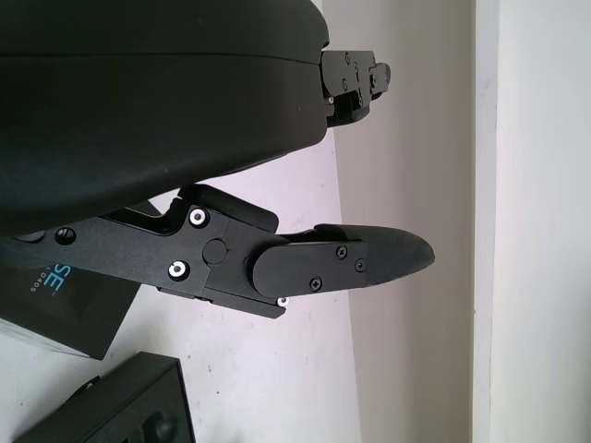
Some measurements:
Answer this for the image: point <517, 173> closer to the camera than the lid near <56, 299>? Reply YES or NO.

NO

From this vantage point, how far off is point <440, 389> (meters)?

roughly 0.697 m

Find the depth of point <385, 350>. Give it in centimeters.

roughly 71.7 cm

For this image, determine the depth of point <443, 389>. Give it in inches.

roughly 27.3 in

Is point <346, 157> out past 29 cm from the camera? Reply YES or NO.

YES

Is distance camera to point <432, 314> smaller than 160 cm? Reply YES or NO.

YES

